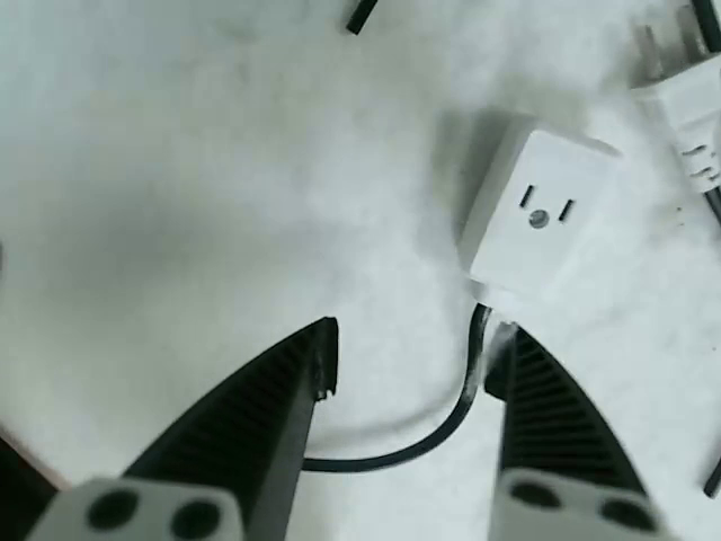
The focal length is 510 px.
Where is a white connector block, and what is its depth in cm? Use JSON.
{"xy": [546, 180], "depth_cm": 14.6}
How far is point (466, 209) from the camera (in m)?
0.166
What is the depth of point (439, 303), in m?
0.175
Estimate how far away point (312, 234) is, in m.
0.168
